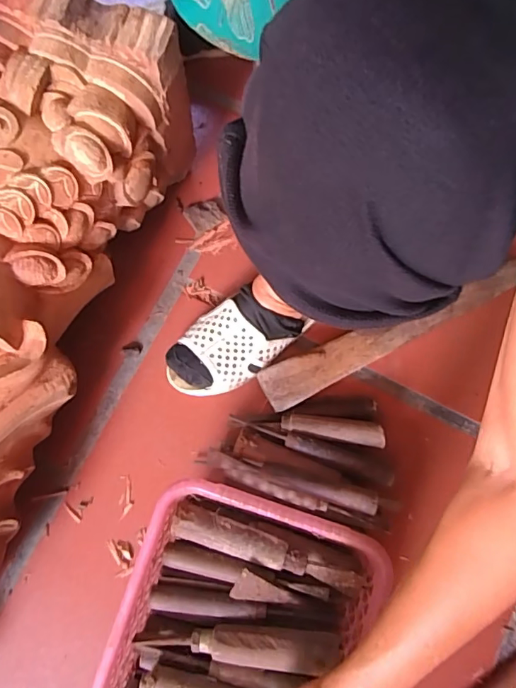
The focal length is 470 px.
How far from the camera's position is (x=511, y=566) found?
10.56 inches

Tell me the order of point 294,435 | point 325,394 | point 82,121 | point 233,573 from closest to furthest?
point 82,121, point 233,573, point 294,435, point 325,394

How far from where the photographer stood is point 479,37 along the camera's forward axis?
0.119 m

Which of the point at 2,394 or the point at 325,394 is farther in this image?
the point at 325,394

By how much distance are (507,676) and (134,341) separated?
1.793ft

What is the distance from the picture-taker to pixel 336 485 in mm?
465

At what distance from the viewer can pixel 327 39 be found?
0.130 m

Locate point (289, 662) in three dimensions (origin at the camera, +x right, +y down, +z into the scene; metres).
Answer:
(0.028, 0.290, 0.415)

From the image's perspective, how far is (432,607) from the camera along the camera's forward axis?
11.41 inches

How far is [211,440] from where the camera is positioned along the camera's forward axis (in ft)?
1.761

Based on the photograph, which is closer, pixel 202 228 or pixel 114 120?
pixel 114 120

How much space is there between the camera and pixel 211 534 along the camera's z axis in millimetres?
451

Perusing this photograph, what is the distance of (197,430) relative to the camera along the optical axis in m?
0.542

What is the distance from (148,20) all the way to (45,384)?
0.327 meters

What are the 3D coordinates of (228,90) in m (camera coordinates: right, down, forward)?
(-0.040, -0.333, 0.641)

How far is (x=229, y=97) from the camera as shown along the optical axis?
0.637 meters

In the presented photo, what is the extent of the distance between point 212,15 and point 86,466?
0.447m

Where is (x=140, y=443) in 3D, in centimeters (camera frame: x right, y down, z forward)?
(-13.7, 11.7, 53.8)

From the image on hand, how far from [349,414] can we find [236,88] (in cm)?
44.8

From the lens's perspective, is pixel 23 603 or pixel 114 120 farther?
pixel 23 603

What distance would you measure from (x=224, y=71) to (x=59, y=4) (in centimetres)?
27.7

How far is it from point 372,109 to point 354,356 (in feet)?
1.371

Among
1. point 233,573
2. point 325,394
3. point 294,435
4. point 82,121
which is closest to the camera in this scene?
point 82,121
